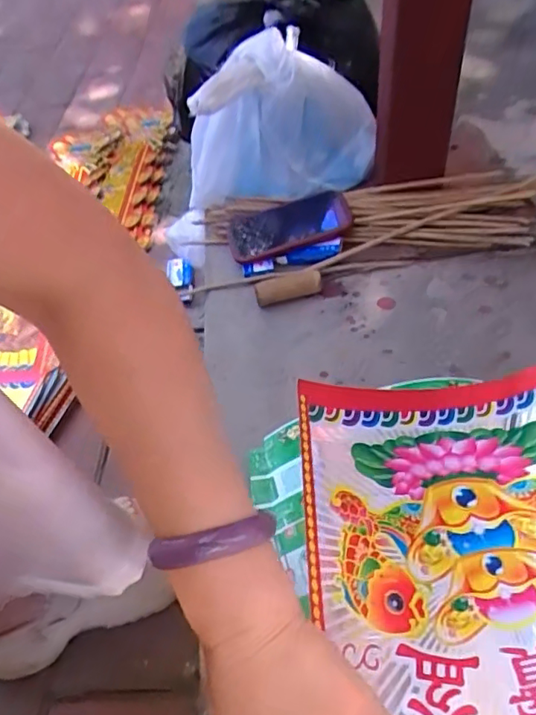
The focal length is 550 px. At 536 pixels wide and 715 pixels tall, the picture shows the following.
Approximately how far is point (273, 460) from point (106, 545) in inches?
8.11

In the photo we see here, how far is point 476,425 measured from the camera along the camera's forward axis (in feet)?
1.46

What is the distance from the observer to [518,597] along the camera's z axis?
0.36 m

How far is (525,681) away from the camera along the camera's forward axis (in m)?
0.33

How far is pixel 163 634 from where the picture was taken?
1.725 feet

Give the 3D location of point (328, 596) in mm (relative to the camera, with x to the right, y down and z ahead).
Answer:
(37, 146, 338)

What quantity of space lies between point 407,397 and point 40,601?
355 mm

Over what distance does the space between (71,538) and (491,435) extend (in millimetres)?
318

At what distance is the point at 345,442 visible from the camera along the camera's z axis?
1.343ft

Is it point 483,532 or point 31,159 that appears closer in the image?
point 31,159

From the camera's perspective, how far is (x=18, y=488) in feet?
0.93

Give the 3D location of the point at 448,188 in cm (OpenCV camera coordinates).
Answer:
(23.9, -22.3, 73.0)

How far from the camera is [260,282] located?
0.69m

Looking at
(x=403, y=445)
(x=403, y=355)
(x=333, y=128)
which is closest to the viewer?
(x=403, y=445)

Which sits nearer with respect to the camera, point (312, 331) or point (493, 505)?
point (493, 505)

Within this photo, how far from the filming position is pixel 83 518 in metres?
0.30

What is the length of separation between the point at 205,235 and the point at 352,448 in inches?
19.10

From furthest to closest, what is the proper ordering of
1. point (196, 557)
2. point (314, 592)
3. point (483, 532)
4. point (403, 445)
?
1. point (403, 445)
2. point (483, 532)
3. point (314, 592)
4. point (196, 557)

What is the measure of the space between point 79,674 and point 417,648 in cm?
35.0

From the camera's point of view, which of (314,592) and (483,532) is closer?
(314,592)

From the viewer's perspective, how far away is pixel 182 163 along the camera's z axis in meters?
1.19

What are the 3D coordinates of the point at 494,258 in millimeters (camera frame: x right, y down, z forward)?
(282, -123, 689)

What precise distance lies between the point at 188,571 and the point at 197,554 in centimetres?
1.4
